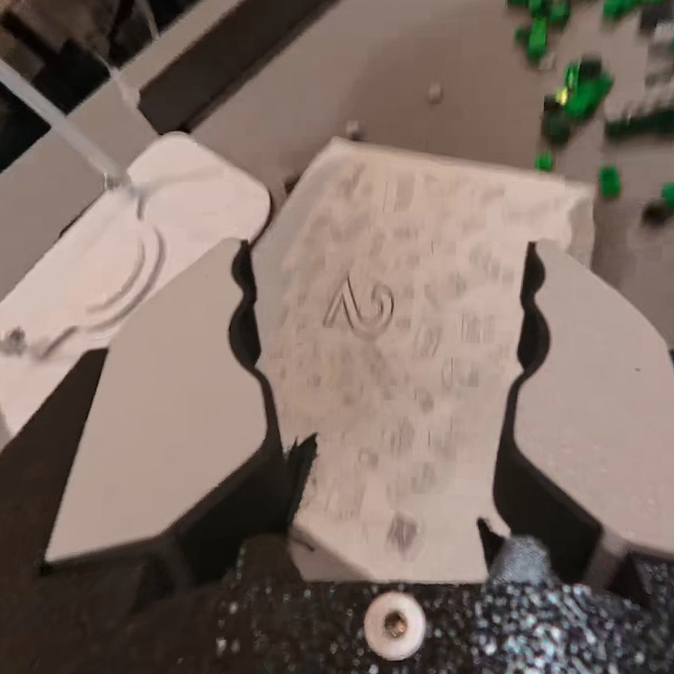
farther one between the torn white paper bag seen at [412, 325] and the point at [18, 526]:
The torn white paper bag seen at [412, 325].
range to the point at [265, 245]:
29.1 centimeters.
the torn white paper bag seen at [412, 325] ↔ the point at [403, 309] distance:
1.0 centimeters.
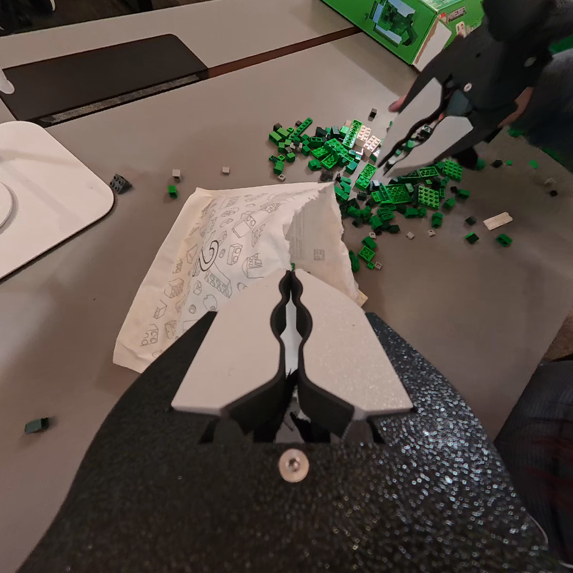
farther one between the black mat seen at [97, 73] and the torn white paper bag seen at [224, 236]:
The black mat.
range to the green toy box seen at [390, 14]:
46.2 centimeters.
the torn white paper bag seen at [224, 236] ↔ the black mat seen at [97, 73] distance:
37.1 centimeters.
